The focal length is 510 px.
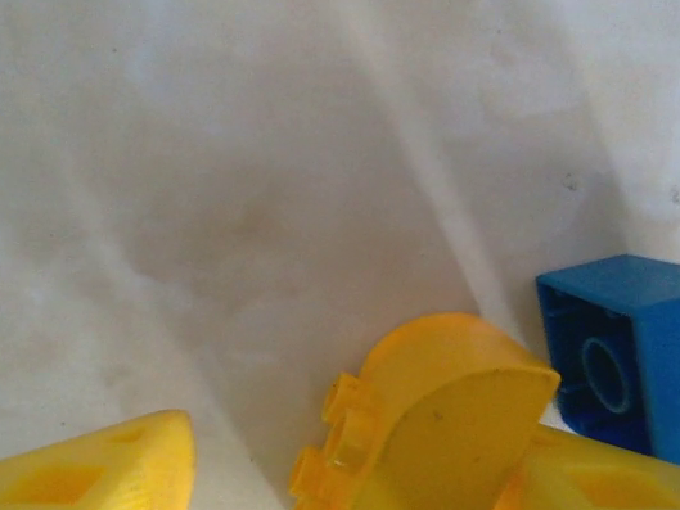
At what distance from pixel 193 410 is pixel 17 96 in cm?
6.9

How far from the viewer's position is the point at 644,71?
0.320 feet

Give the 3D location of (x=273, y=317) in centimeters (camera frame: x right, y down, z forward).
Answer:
(-1.3, 1.2, 10.0)

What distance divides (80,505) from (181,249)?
0.159 ft

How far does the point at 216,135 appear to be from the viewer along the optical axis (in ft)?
0.311

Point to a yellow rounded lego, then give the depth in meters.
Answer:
[422,436], 0.072 meters

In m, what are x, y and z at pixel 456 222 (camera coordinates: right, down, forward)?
(0.023, -0.006, 0.099)

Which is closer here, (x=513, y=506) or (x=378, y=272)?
(x=513, y=506)

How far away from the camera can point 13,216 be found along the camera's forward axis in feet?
0.310

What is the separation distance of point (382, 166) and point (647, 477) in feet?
0.212

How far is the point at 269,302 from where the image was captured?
0.099 m

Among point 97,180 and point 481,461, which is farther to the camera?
point 97,180

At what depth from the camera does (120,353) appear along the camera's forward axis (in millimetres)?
99

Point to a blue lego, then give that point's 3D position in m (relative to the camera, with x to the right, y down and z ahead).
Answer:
[660,352], at (0.045, 0.014, 0.072)

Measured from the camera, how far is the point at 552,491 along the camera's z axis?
66 millimetres

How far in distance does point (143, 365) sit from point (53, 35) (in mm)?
65

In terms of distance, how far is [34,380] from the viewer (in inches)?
3.88

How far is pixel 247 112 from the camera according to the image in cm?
9.5
